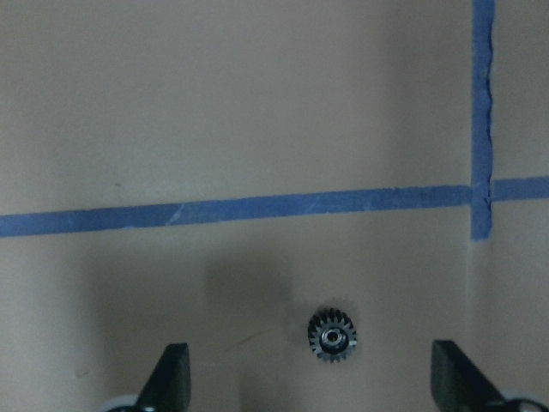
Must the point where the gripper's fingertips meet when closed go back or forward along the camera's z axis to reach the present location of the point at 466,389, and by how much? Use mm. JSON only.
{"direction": "back", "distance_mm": 42}

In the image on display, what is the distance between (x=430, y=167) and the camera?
179mm

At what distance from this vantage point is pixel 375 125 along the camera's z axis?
0.576 ft

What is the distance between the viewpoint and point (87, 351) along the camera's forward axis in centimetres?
18.9

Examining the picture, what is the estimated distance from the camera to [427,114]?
0.175 metres

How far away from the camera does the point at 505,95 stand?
6.87 inches

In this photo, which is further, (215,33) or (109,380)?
(109,380)

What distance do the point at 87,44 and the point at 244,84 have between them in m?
0.069

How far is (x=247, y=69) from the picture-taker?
0.172 metres

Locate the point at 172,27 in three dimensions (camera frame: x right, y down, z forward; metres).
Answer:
(-0.044, -0.076, 0.169)

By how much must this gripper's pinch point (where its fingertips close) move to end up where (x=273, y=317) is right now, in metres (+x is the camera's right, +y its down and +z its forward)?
(-0.014, -0.006, 0.027)

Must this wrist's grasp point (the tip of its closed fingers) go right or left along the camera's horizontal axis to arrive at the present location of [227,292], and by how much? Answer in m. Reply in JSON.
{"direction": "left", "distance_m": 0.035}

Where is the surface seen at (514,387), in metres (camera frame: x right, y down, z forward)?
(0.117, 0.088, 0.195)

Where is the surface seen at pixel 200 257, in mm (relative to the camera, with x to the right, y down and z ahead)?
(-35, 23, 183)

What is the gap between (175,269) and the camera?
18.4 cm

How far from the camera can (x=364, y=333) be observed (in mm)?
190

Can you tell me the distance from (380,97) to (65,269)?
6.39 inches

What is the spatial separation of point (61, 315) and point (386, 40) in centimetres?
19.3

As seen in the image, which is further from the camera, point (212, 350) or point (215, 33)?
point (212, 350)

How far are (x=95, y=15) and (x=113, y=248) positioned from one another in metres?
0.101

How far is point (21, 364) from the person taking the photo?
190 millimetres

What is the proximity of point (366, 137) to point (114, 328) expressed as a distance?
14.6 centimetres

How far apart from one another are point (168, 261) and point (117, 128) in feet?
0.208

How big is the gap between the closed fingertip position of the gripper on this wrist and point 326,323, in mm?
25
